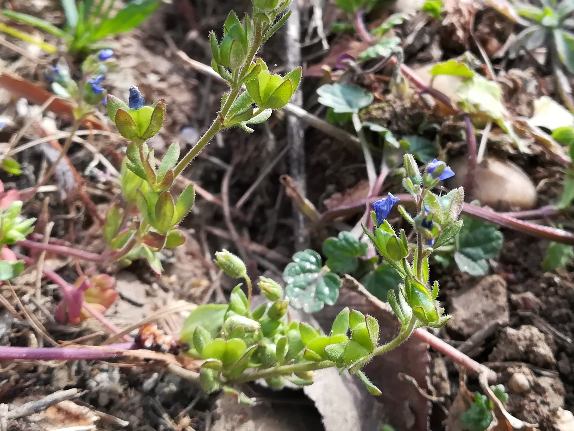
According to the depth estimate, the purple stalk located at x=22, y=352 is 122 millimeters from the camera.
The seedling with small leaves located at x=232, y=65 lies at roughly 106 millimeters from the camera.
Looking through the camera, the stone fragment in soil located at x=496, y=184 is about 147 millimeters away.
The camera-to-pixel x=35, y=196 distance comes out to 149 millimeters.
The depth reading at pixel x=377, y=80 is 161 millimeters.
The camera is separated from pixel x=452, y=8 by 167 millimeters.
